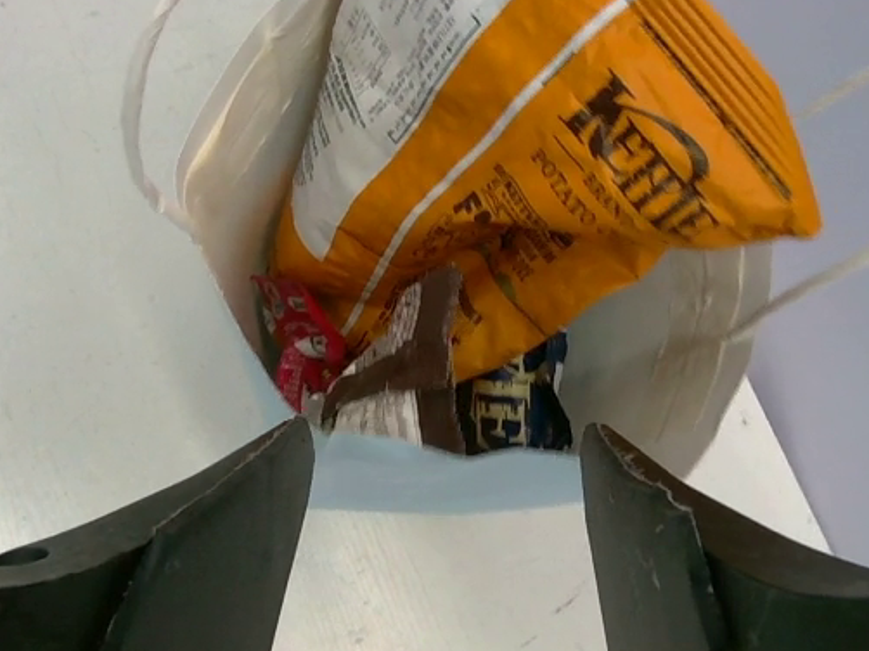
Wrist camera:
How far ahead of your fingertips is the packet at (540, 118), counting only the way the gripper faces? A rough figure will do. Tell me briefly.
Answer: Around 98 mm to go.
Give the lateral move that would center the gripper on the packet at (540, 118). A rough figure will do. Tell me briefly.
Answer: Approximately 25 mm right.
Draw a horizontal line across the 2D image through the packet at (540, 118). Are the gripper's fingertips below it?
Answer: Yes.
